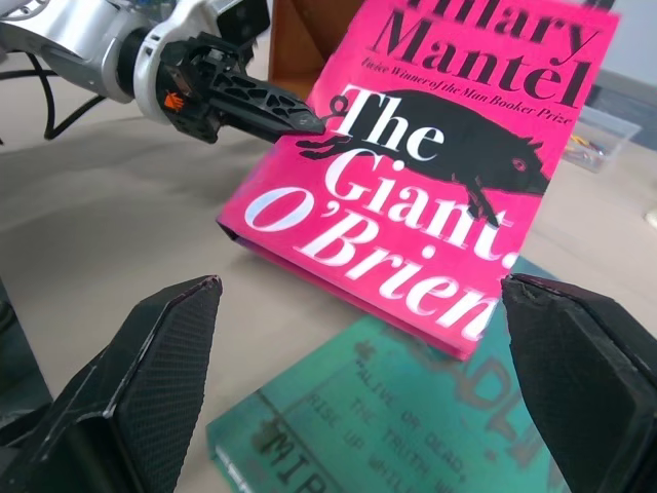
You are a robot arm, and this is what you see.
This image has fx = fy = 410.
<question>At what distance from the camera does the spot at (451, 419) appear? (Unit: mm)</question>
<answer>That's 195 millimetres.</answer>
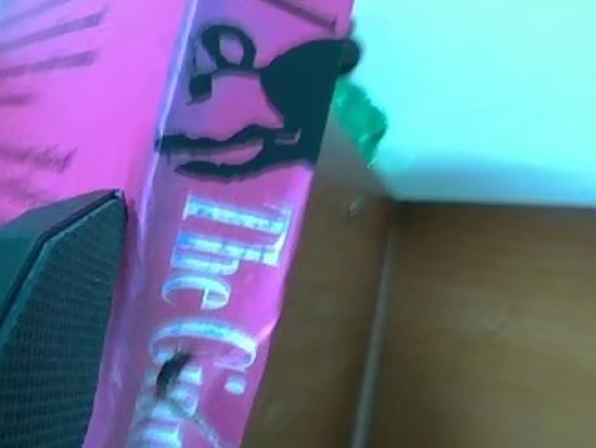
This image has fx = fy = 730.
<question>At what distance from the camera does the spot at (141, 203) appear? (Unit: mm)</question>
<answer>That's 106 millimetres.</answer>
